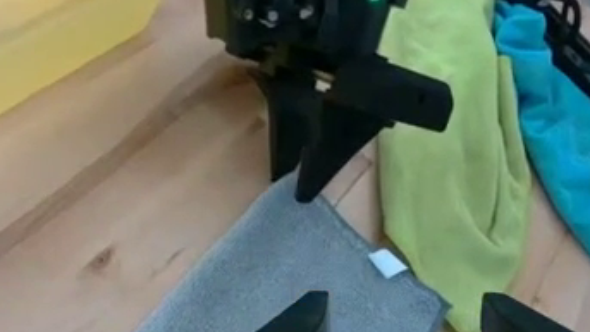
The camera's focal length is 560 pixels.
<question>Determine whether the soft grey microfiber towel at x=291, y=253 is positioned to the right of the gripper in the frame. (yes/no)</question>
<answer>No</answer>
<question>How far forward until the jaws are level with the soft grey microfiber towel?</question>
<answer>24.8 centimeters</answer>
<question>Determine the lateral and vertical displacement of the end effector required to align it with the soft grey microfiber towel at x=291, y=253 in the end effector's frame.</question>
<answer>5.4 centimeters left, 9.5 centimeters down</answer>
